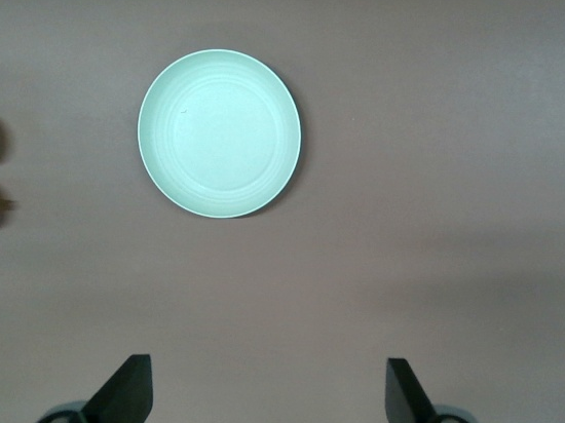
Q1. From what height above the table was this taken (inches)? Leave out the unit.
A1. 22.6

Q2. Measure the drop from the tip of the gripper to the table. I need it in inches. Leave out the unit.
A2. 16.6

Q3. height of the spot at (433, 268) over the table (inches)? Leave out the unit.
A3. 0.0

